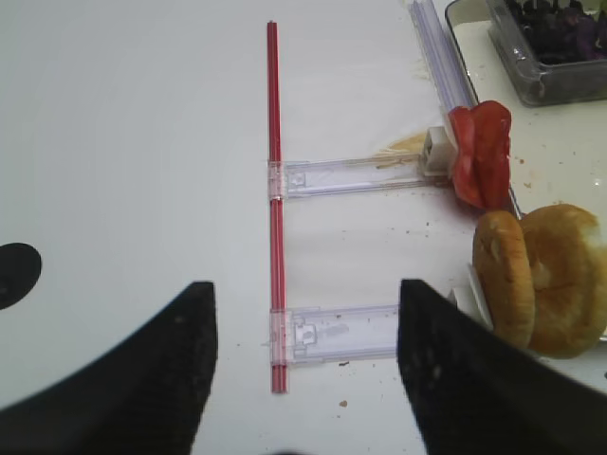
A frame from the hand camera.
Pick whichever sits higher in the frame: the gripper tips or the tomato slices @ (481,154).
the tomato slices @ (481,154)
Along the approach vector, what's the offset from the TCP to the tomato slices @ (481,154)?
0.239 meters
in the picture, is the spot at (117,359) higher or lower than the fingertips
lower
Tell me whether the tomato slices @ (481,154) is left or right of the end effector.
right
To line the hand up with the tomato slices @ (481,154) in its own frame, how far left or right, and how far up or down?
right 0.135 meters, down 0.023 meters
